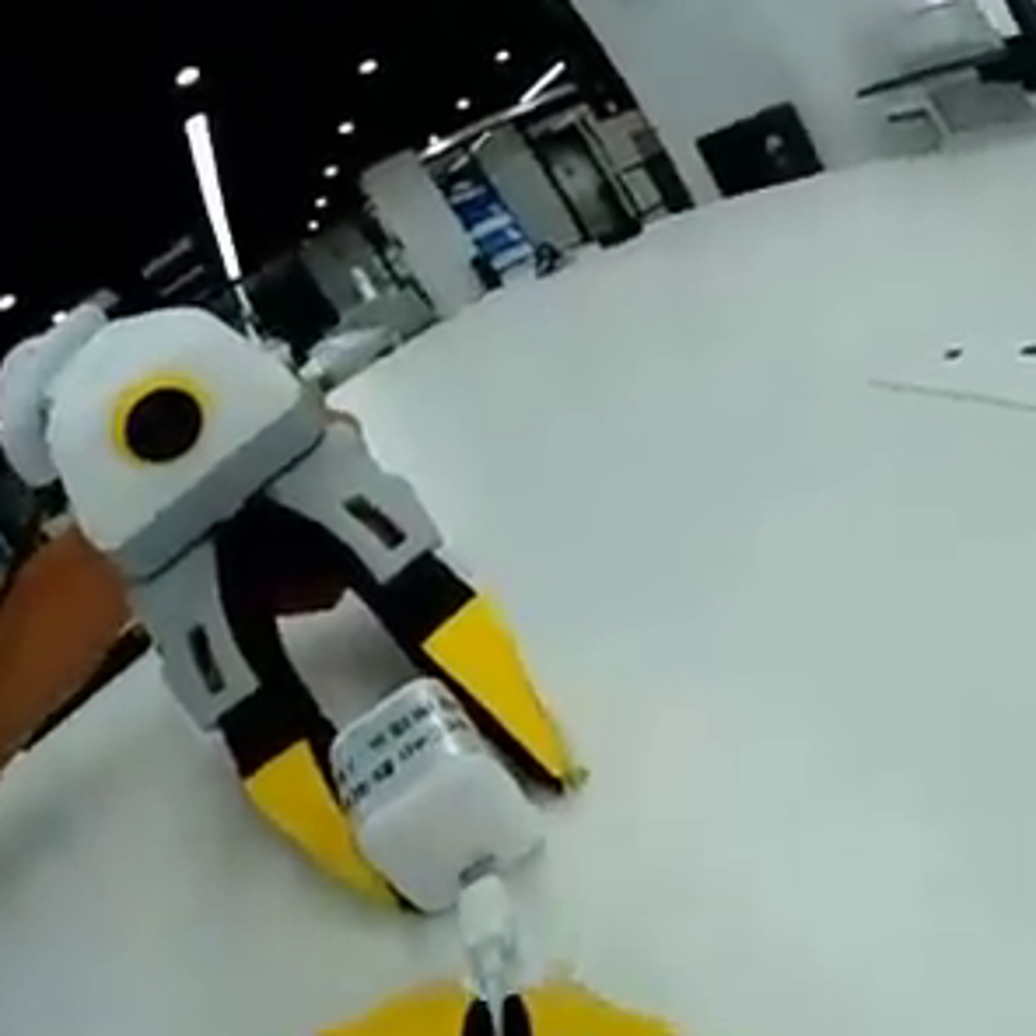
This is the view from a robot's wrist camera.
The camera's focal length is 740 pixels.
**For the adapter at pixel (x=418, y=778) to reach the location of the white plug at pixel (x=488, y=957), what distances along the camera's left/right, up/down and forward/back are needed? (Unit: inches) Use signs: + is right and down and forward.**
(0.6, 1.2, -0.9)

**Is the adapter wider than what fits between fingers that open to 0.85 in?**
Yep

